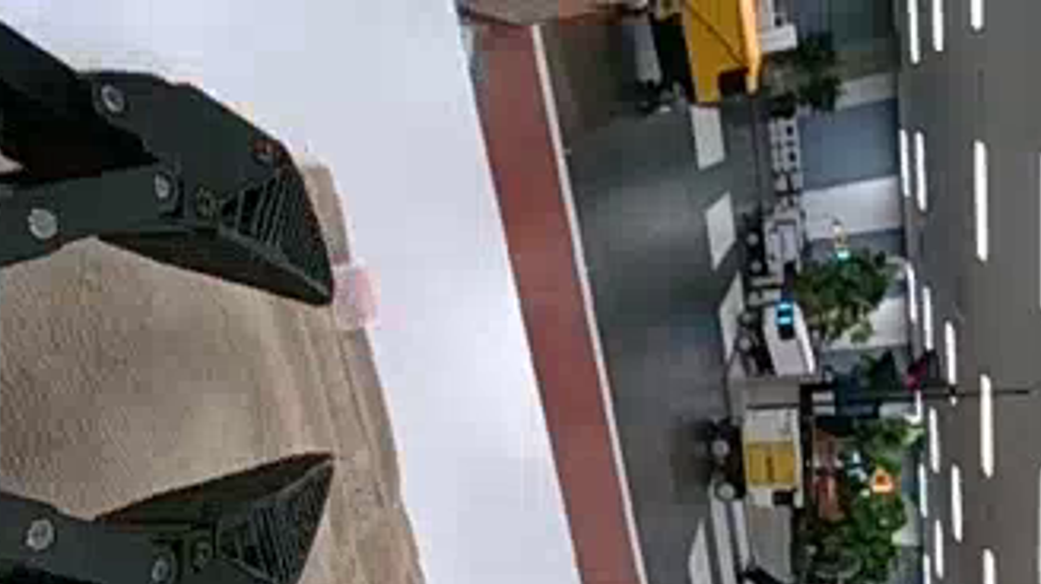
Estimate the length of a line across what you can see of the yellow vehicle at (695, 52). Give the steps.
Physical size ≈ 61.8 cm
Edge pixels: (658, 52), (760, 52)
Apparent size = 760 - 658 = 102 px
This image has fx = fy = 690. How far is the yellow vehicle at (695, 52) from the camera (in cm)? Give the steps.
Depth = focal length * physical size / apparent size = 690 * 61.8 / 102 = 418.1 cm
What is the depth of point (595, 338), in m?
3.21
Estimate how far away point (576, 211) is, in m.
3.14
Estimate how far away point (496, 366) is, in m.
0.44
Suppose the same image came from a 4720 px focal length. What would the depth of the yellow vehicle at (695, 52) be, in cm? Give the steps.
Depth = focal length * physical size / apparent size = 4720 * 61.8 / 102 = 2859.8 cm
